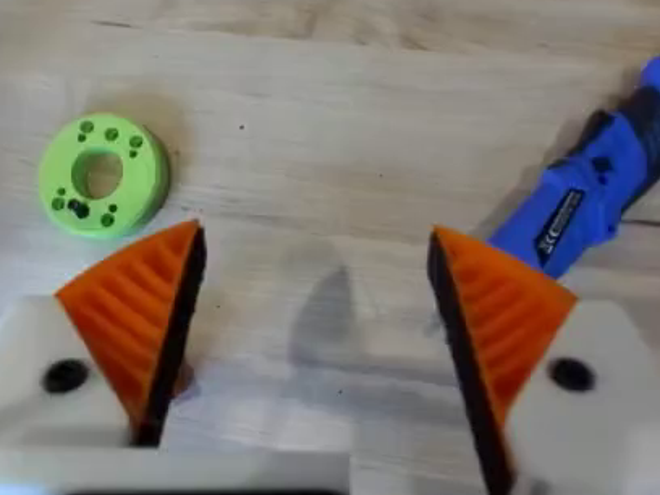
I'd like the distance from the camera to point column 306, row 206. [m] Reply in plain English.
0.407 m, roughly.
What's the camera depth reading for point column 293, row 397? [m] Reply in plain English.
Estimated at 0.392 m.
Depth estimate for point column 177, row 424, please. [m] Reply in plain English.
I'd say 0.395 m.
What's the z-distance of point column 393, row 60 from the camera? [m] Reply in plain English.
About 0.415 m from the camera.
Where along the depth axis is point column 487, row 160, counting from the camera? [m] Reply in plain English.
I'd estimate 0.401 m.
